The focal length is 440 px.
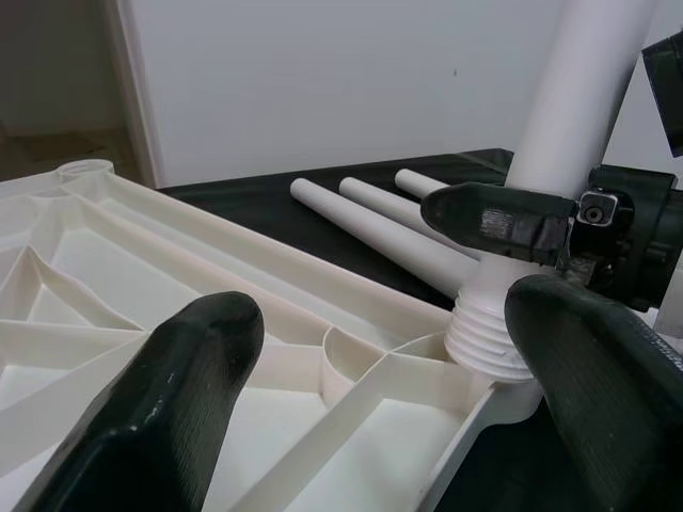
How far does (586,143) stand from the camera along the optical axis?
173mm

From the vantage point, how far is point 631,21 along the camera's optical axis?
163 millimetres

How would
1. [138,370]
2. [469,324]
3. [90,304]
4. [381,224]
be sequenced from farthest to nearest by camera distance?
[381,224] > [90,304] > [469,324] > [138,370]

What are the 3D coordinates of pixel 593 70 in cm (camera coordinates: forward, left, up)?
(16.8, -9.7, 7.1)

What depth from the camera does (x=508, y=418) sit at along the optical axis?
0.734ft

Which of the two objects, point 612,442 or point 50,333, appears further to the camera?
point 50,333

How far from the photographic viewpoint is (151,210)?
424mm

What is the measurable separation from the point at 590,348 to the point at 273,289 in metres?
0.269

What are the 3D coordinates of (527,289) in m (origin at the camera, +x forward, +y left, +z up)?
(0.094, -0.040, -0.008)

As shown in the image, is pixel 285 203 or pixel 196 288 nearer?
pixel 196 288

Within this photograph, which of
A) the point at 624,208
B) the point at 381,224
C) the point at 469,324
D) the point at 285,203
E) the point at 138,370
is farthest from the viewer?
the point at 285,203

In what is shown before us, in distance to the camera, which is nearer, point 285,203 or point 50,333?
point 50,333

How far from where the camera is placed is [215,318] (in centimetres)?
8.1

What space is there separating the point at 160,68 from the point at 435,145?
46.2cm

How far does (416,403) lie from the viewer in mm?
227

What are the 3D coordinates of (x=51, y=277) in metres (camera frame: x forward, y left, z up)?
(0.294, 0.200, -0.016)

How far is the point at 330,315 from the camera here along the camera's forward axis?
0.298 meters

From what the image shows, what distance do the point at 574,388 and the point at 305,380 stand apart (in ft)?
0.558

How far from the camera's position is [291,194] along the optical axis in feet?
1.749

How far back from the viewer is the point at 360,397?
0.706ft

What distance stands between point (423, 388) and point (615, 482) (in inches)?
6.31

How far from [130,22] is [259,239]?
0.382 meters

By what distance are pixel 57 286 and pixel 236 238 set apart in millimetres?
129
